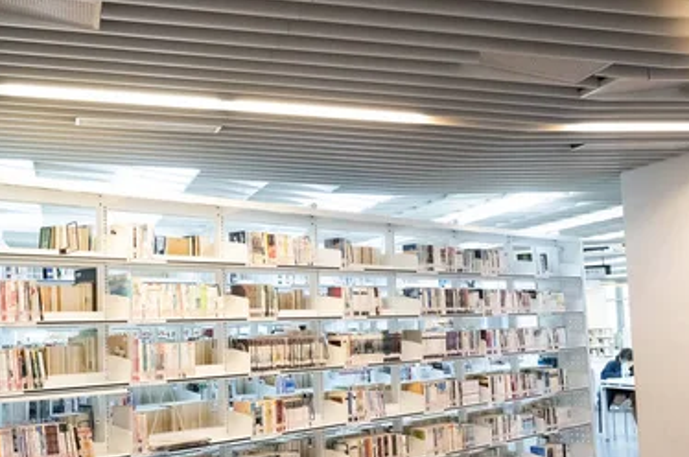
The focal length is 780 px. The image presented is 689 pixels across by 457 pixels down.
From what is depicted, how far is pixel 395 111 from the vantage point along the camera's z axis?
5398mm

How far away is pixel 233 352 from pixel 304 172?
81.0 inches

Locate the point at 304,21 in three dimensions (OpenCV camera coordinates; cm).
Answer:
(-20, -102, 387)

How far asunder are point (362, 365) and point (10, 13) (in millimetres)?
4431

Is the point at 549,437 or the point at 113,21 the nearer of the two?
the point at 113,21

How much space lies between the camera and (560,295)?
9547 millimetres

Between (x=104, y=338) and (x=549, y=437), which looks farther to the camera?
(x=549, y=437)

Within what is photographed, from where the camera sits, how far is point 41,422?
4791mm

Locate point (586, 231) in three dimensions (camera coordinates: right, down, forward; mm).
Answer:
(4043, 57, 13438)

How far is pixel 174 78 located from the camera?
4539 mm

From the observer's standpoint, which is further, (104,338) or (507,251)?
(507,251)

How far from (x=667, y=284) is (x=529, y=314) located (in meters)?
1.93

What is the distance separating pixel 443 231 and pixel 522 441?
259 centimetres

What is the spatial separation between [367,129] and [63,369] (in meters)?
2.74

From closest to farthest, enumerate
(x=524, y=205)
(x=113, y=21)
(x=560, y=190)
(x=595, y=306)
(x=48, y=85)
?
(x=113, y=21) → (x=48, y=85) → (x=560, y=190) → (x=524, y=205) → (x=595, y=306)

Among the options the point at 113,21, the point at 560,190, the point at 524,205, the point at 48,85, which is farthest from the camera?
the point at 524,205

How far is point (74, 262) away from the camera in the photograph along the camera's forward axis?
5027 millimetres

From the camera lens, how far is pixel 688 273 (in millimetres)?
7102

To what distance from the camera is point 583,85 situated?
5.05 meters

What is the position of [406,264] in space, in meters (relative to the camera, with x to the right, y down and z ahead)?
(0.58, 0.35, 7.53)

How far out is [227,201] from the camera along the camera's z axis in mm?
5983

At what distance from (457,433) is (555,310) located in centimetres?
231

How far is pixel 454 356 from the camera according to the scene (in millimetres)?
7911
